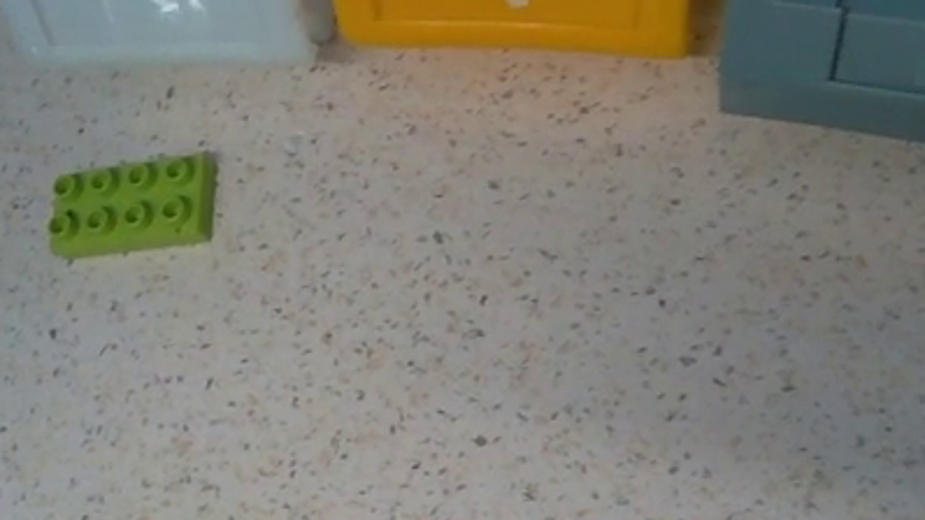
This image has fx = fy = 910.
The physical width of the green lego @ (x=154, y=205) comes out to 3 centimetres.
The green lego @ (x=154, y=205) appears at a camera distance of 34 centimetres.
